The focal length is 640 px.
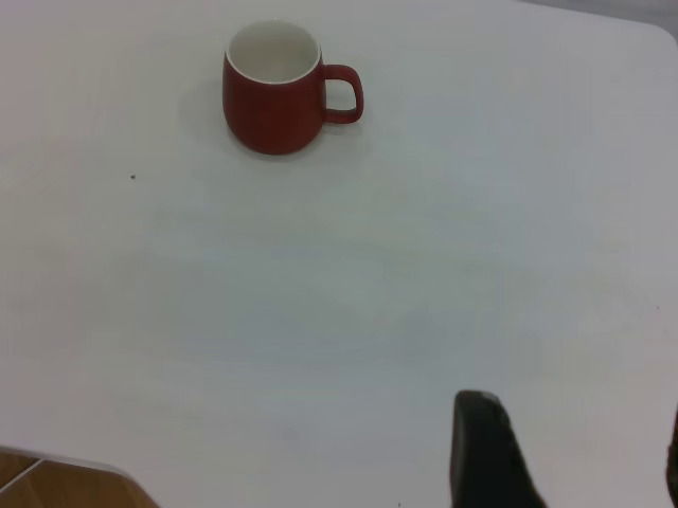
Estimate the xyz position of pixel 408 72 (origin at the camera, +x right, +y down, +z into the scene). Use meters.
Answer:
(0.070, -0.174, 0.602)

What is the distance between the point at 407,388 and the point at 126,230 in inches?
9.71

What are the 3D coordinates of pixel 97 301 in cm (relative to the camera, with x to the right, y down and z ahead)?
(-17.1, 3.0, 47.1)

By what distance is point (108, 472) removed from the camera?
1.334 ft

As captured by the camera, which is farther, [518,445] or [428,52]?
[428,52]

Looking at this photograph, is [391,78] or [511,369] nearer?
[511,369]

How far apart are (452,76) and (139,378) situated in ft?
1.260

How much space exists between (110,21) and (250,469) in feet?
1.471

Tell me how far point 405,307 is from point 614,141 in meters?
0.254

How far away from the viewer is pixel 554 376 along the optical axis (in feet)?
1.490

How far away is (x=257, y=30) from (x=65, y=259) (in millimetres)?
238

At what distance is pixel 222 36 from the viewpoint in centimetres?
61.7

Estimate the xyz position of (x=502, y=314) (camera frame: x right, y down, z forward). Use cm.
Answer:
(12.5, 4.1, 47.7)

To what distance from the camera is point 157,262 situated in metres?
0.489

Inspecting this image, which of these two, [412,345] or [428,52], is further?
[428,52]

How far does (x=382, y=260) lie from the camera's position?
0.497 m

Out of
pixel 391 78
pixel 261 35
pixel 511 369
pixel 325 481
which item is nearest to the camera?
pixel 325 481

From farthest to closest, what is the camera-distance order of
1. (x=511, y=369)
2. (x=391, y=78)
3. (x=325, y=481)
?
(x=391, y=78) → (x=511, y=369) → (x=325, y=481)

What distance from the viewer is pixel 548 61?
24.23 inches

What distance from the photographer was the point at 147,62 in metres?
0.596

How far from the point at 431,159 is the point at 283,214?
13.8 cm

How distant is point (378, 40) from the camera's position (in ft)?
2.042

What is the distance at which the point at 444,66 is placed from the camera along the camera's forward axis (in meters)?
0.608
